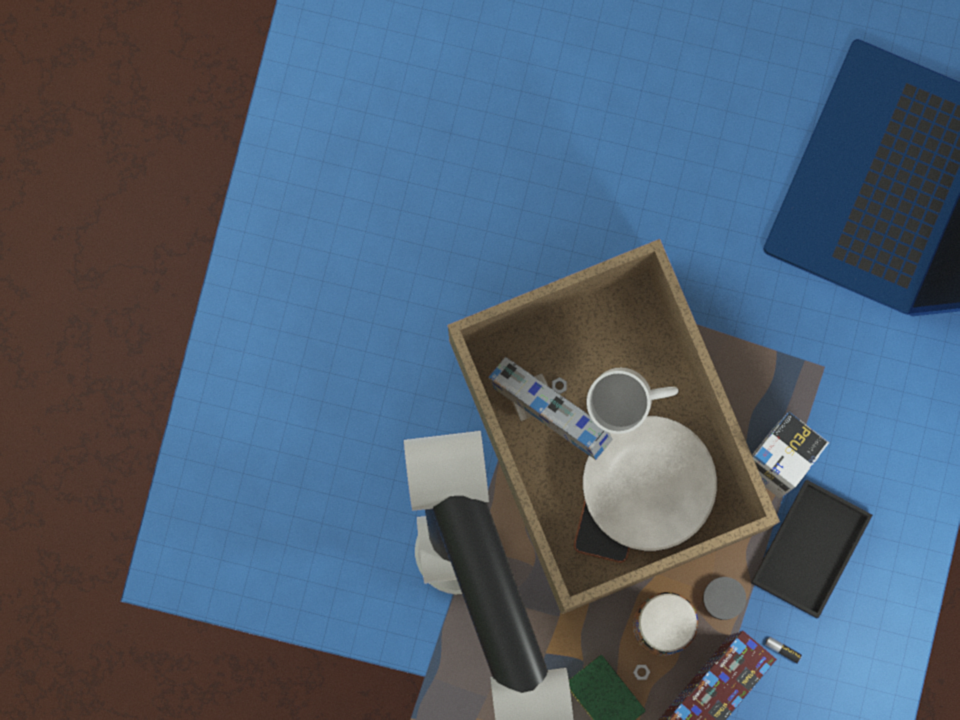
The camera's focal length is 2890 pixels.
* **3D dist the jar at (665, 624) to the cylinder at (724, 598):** 0.14 m
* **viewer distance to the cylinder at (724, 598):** 3.86 m
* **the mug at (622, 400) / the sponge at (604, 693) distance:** 0.39 m
